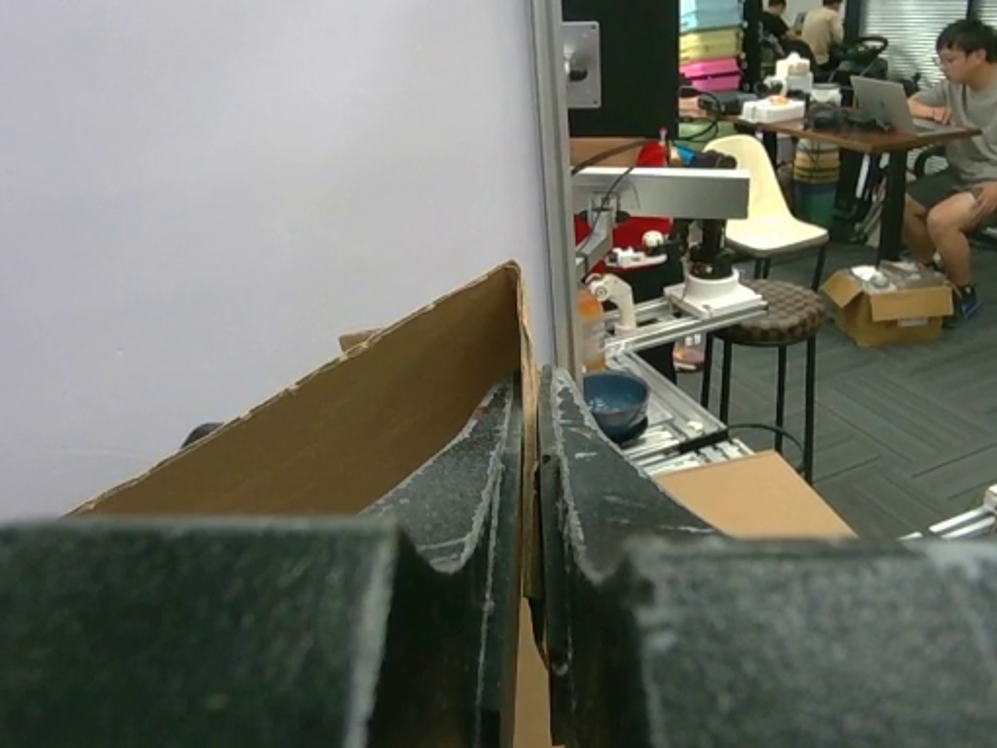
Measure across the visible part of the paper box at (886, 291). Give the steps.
Actual size ≈ 31.8 cm
Edges: (884, 264), (891, 342)
Apparent size = √((891 − 884)² + (342 − 264)²) = 78 px
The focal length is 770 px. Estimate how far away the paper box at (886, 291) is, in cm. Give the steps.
Distance from the camera = focal length × actual size ÷ apparent size = 770 × 31.8 ÷ 78 = 313.9 cm
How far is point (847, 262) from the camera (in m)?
3.75
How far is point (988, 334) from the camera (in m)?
3.04
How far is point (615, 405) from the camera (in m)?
1.26
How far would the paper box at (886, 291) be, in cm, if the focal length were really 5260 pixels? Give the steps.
Distance from the camera = focal length × actual size ÷ apparent size = 5260 × 31.8 ÷ 78 = 2144.5 cm
